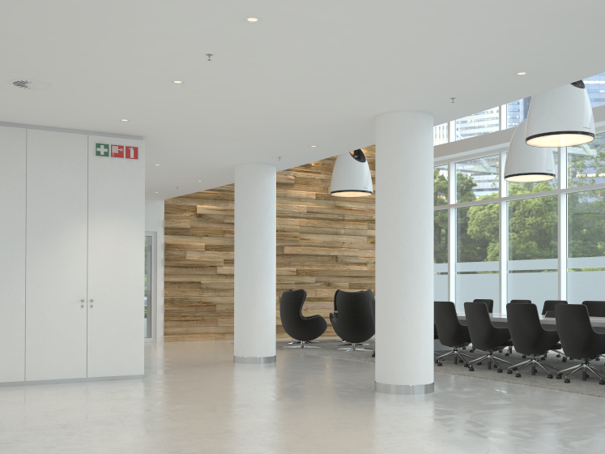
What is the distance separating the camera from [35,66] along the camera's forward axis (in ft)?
21.5

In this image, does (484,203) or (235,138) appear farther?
(484,203)

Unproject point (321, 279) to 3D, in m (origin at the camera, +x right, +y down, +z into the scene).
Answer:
(0.48, 1.28, 17.56)

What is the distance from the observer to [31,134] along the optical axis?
8769 millimetres

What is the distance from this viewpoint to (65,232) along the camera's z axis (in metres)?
8.85

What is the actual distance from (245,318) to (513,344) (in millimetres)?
4057

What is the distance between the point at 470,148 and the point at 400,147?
8834 mm

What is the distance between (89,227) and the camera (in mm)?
8983

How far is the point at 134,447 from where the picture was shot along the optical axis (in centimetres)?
512

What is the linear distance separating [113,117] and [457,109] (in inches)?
153

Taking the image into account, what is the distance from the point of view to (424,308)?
7804 millimetres

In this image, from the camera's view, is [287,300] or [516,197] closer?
[287,300]

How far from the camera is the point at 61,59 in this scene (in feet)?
20.8

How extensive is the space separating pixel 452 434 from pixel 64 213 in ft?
18.2

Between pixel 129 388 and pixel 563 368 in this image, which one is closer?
pixel 129 388

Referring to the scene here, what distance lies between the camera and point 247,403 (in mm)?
7108

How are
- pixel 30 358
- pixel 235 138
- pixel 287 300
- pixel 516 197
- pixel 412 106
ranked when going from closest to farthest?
pixel 412 106 < pixel 30 358 < pixel 235 138 < pixel 287 300 < pixel 516 197

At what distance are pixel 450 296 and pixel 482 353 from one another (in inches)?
182

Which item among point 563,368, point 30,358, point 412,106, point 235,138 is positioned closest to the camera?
point 412,106

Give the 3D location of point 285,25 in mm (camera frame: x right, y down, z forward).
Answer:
(-124, -1491, 5479)

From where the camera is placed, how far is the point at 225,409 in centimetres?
672

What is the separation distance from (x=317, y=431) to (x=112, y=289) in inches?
169

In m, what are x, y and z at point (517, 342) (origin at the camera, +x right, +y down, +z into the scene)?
(2.81, 1.51, 9.23)
